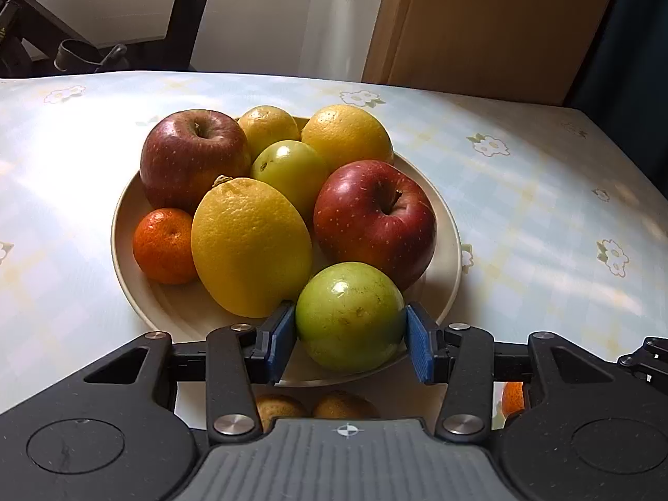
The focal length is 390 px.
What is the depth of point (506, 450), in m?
0.052
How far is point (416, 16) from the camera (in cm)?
39.7
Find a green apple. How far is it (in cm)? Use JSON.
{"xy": [349, 317], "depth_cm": 12.4}
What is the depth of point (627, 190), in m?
0.380
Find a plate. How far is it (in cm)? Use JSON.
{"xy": [447, 277], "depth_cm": 20.6}
